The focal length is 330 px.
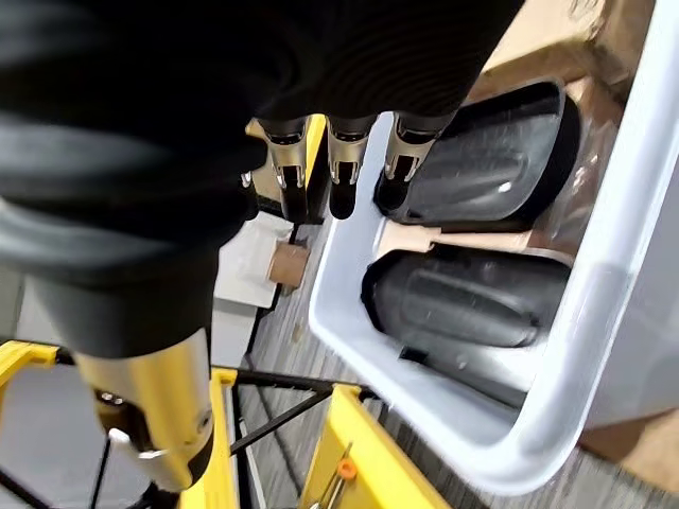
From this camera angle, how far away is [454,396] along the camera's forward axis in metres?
0.30

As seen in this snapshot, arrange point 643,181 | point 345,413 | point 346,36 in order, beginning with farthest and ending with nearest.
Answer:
point 345,413 > point 643,181 > point 346,36

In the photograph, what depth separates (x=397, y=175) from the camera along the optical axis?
0.475 ft

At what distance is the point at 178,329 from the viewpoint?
0.06 m

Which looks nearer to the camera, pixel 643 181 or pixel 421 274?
pixel 643 181

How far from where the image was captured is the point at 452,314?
0.36 m

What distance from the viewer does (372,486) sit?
2.141 feet

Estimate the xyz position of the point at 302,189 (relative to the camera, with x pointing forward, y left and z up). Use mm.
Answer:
(158, 10, 39)

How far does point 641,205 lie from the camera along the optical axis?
17.2 cm

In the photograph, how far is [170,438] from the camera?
0.08m

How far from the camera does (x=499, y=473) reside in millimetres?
198

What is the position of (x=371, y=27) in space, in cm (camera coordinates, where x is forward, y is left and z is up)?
(6.1, -0.9, 4.5)

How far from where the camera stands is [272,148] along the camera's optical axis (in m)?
0.13

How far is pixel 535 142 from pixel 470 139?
0.08m

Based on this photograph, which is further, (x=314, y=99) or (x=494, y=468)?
(x=494, y=468)

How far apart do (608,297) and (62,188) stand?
230mm

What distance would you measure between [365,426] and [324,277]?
0.38 meters

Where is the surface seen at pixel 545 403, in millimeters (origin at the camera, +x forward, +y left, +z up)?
(187, -125, -75)

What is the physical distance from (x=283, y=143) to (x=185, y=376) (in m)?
0.09

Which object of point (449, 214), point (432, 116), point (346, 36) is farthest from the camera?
point (449, 214)

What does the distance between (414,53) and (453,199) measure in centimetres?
35.9

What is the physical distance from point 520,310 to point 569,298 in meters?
0.12

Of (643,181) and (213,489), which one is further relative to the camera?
(213,489)
